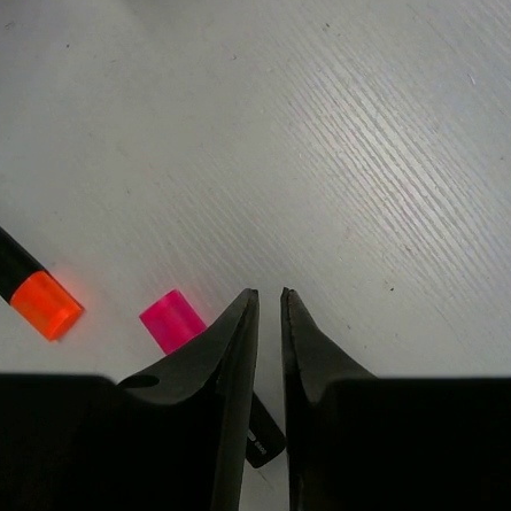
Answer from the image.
| the pink highlighter at x=169, y=318 from gripper fingertips | 4 inches. |
